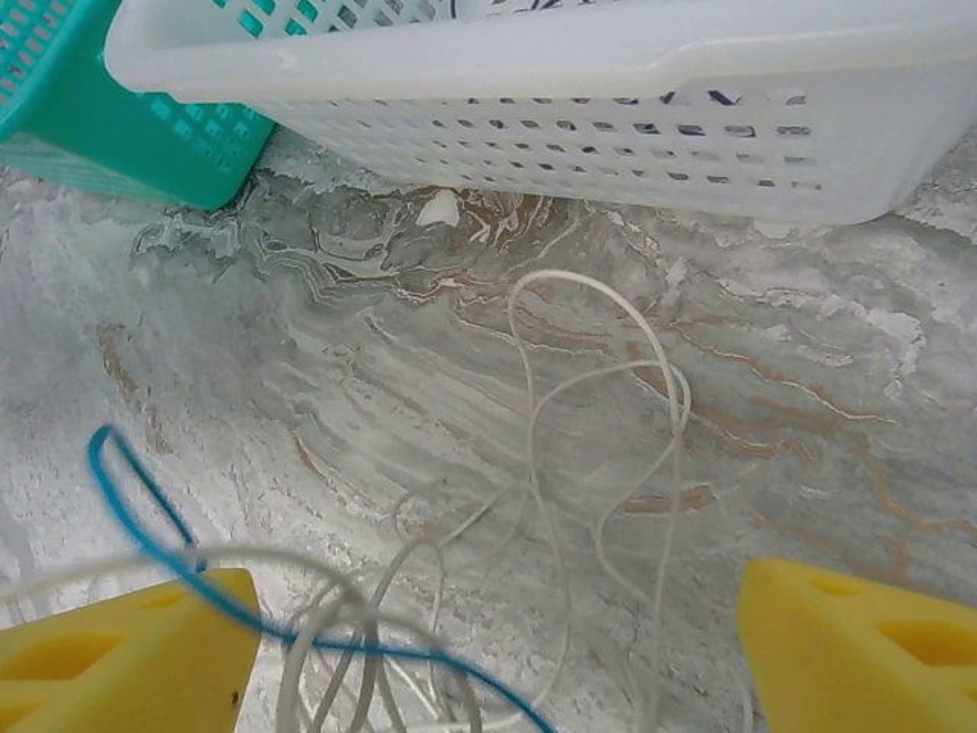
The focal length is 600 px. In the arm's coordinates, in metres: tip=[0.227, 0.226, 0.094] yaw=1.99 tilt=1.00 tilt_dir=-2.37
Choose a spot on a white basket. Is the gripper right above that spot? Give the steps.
White basket: at (916, 107)
Going straight down, the gripper lands at: (637, 620)
Error right in the image: about 0.078 m
Error up in the image: about 0.075 m
Image right, in the arm's axes = (cos(yaw), sin(yaw)) = (cos(1.99), sin(1.99)) = (-0.407, 0.913)
Image up, in the arm's axes = (-sin(yaw), cos(yaw)) = (-0.913, -0.407)
Move = error right * image right + error up * image up = 0.078 * (-0.407, 0.913) + 0.075 * (-0.913, -0.407) = (-0.100, 0.041) m
New position = tip + move = (0.227, 0.226) + (-0.100, 0.041) = (0.127, 0.267) m
Length of the move = sqrt((-0.100)^2 + 0.041^2) = 0.108 m
Lined up (within 0.02 m)? 0.108 >= 0.02, so no
